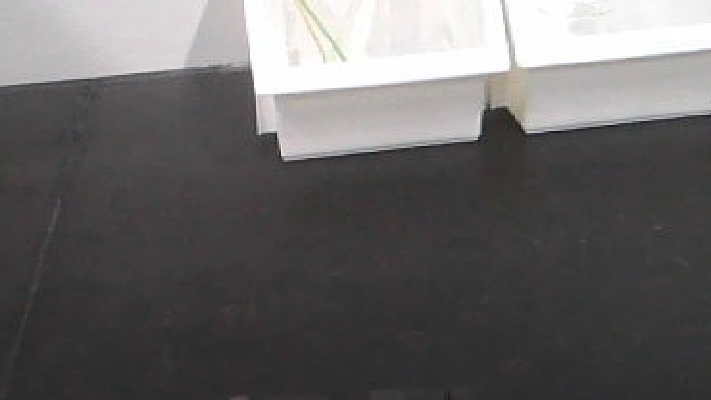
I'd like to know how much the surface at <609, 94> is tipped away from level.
78 deg
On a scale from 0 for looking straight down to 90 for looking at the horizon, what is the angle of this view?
63 deg
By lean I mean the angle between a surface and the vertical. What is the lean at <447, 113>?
11 deg
